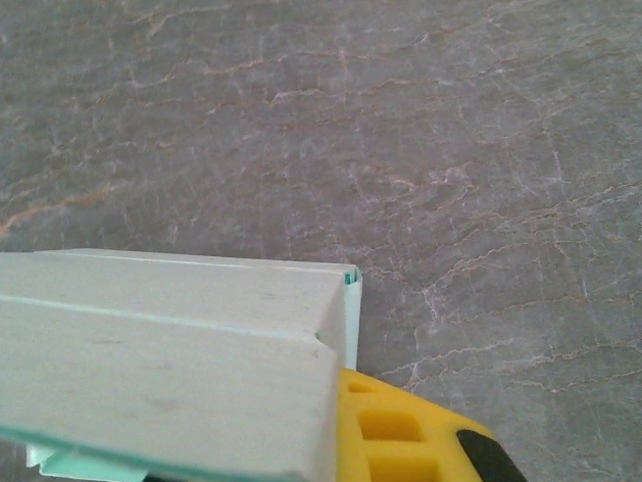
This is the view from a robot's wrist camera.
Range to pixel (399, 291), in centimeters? 24.3
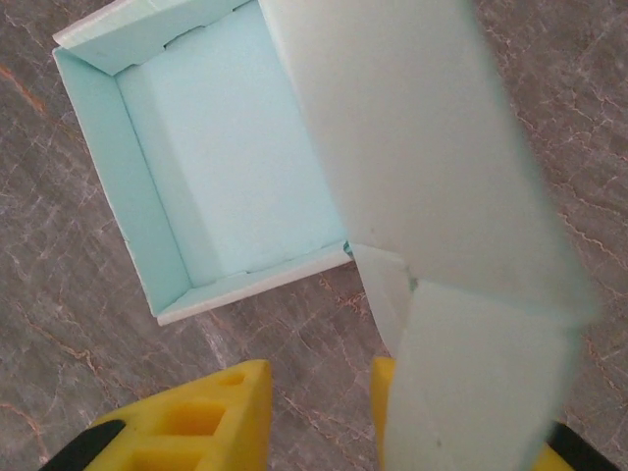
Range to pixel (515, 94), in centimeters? 18.9
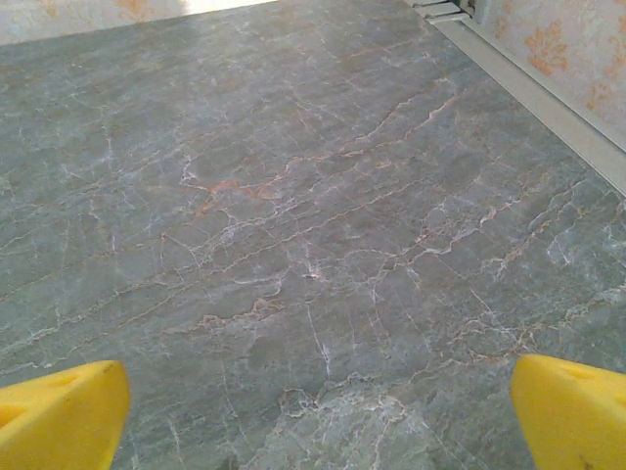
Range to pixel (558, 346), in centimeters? 15.2
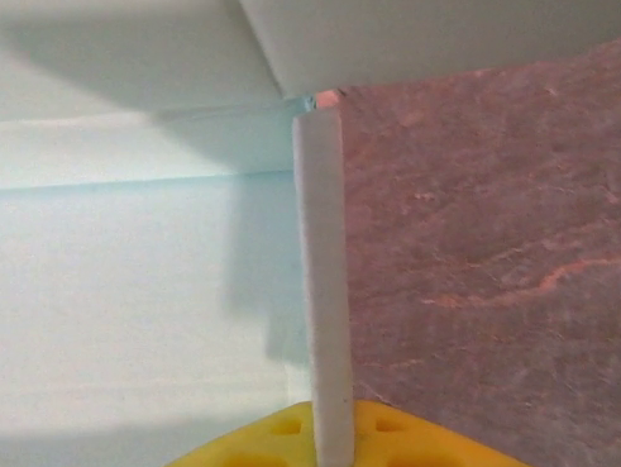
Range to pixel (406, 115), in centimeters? 57.2
